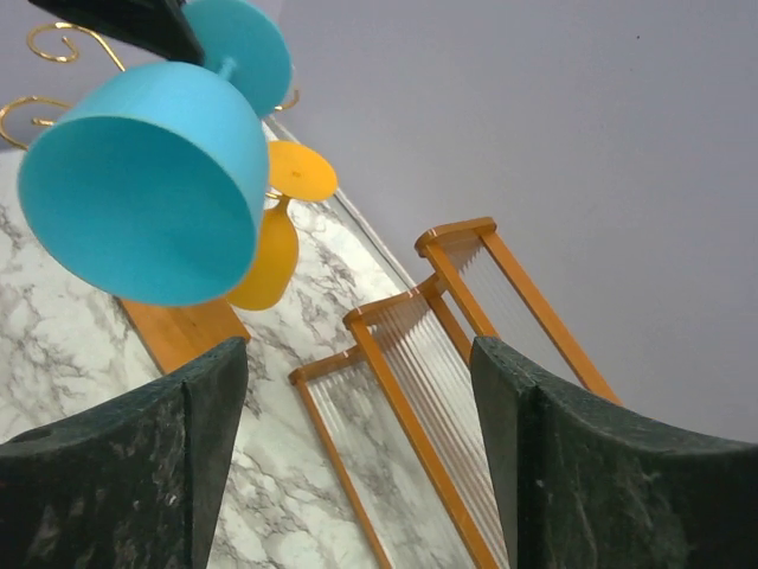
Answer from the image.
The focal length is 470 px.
Which way, and how far, should the hand shift sideways to be centered on the yellow goblet at pixel [301, 174] in cm? Answer: left 6.0
Camera-to-yellow goblet at pixel [301, 174] range in cm? Digits only. Answer: 41.5
